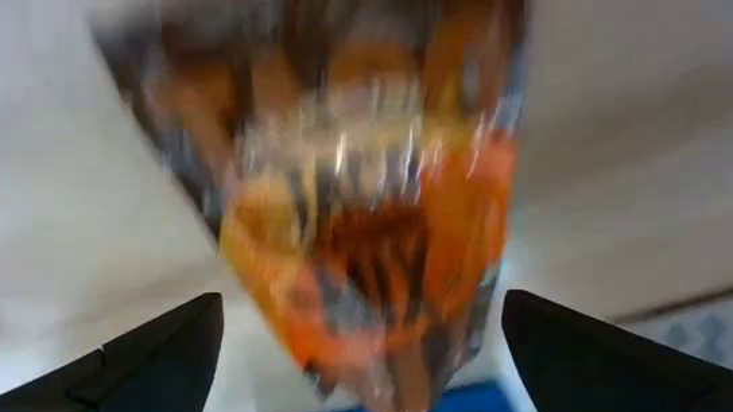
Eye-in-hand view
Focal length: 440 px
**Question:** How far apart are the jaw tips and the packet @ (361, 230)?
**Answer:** 2.2 cm

